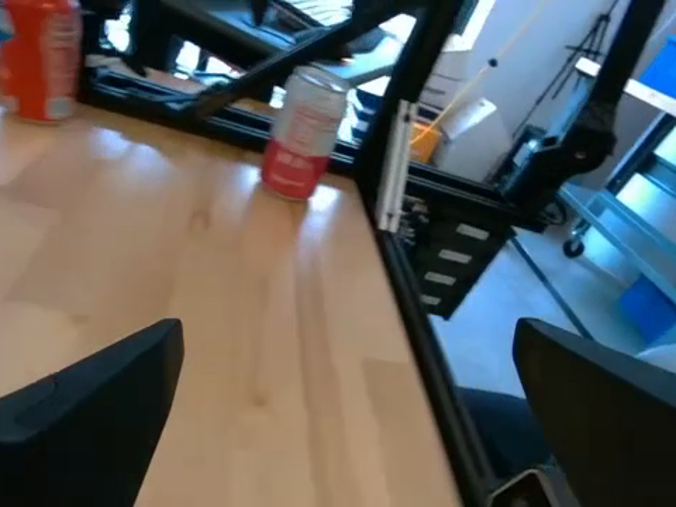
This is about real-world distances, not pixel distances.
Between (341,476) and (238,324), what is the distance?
0.389 feet

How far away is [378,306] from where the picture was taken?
39.2 centimetres

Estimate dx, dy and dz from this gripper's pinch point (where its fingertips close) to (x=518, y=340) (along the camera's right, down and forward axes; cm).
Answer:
(4.0, -0.1, -0.3)

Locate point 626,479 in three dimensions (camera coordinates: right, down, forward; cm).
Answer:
(4.6, 3.7, 7.7)

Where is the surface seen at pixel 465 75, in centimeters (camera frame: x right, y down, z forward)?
(82.7, -116.7, 307.1)

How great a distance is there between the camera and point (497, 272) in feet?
7.586

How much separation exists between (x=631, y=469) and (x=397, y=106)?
1.632ft

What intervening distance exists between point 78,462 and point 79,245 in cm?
29.0

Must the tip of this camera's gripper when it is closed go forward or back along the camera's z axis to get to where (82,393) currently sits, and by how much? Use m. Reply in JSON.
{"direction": "back", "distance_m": 0.045}

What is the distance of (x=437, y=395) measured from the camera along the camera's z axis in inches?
12.98

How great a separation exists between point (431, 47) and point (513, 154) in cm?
300.6

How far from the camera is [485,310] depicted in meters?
1.980

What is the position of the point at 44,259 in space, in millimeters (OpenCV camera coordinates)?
(-196, 4, 288)

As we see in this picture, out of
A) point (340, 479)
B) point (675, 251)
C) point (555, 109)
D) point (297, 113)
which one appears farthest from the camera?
point (555, 109)

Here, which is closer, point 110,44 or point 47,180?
point 47,180

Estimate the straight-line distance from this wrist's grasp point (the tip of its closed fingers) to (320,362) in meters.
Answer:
0.212

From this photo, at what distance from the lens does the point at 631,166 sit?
2.653m

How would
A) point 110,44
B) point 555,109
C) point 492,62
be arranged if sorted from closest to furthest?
point 110,44 → point 492,62 → point 555,109

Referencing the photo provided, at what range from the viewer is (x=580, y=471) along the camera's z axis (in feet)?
0.284

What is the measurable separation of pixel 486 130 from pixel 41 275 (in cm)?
307.9

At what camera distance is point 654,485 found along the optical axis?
72mm

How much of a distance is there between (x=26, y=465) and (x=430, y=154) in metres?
3.141

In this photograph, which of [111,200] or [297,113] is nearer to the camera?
[111,200]

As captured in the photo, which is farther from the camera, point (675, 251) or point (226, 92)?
point (675, 251)

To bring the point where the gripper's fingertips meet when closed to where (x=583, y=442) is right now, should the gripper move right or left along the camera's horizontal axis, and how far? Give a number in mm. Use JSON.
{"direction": "right", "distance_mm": 43}

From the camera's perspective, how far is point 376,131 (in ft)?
1.792

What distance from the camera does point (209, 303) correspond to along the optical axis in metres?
0.316
